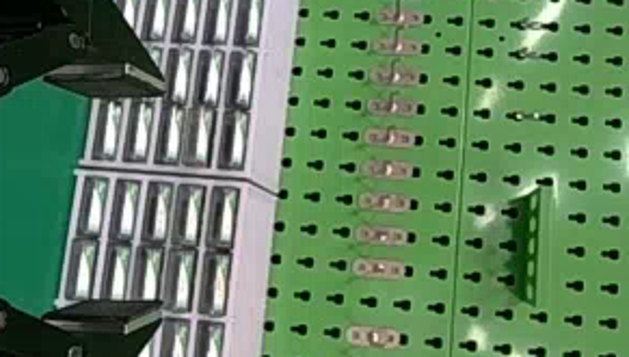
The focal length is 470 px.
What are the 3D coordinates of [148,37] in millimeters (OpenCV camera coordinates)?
(-215, -183, 641)

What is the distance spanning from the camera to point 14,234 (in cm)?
53.0

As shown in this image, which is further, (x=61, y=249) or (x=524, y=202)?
(x=524, y=202)

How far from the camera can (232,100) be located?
601 millimetres

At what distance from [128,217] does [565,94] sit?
2.112 ft

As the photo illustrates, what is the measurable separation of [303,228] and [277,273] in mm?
82

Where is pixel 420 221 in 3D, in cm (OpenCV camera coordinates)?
(16.0, 6.5, 69.1)

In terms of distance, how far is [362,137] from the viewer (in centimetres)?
72.6

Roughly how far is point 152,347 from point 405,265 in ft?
1.164

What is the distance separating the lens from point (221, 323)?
557 millimetres

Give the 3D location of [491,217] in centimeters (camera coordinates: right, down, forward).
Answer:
(26.6, 5.8, 67.5)

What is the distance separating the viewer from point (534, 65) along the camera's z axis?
2.303ft

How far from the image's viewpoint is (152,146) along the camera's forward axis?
1.998 ft

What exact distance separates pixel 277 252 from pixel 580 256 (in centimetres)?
45.9

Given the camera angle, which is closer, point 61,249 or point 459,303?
point 61,249

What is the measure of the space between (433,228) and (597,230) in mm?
243

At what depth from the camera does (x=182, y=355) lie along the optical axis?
556 millimetres

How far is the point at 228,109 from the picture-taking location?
0.598m

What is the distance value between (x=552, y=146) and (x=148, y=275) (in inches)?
23.38

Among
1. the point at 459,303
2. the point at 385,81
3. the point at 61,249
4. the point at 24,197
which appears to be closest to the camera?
the point at 24,197

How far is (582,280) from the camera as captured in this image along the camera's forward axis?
2.089 ft

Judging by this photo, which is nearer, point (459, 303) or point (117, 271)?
point (117, 271)

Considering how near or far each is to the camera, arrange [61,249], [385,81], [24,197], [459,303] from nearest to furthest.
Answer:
1. [24,197]
2. [61,249]
3. [459,303]
4. [385,81]
